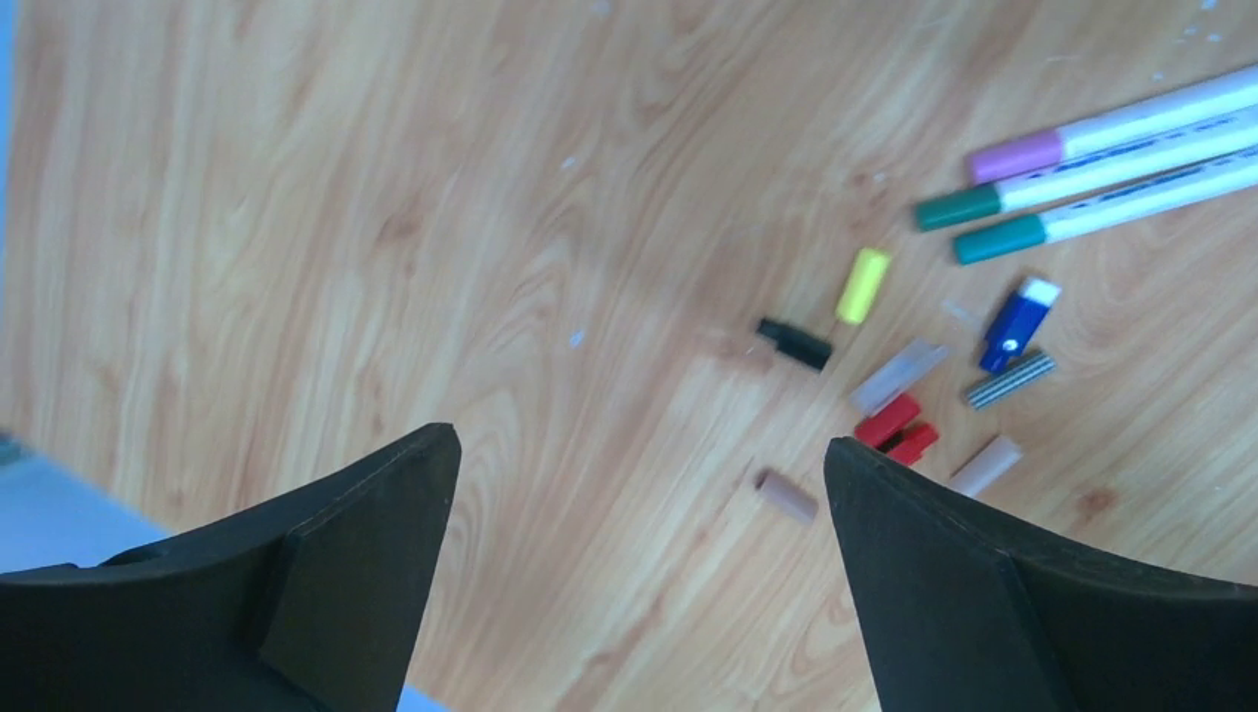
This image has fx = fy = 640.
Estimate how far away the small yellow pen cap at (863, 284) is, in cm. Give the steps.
True size ≈ 3.2 cm
Edges: (848, 323), (876, 251)
Apparent size = sqrt((876 - 848)^2 + (323 - 251)^2) = 77 px
Distance = focal length * true size / apparent size = 640 * 3.2 / 77 = 26.6 cm
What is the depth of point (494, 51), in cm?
28.2
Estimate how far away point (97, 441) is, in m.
0.43
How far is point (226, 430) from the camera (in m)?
0.40
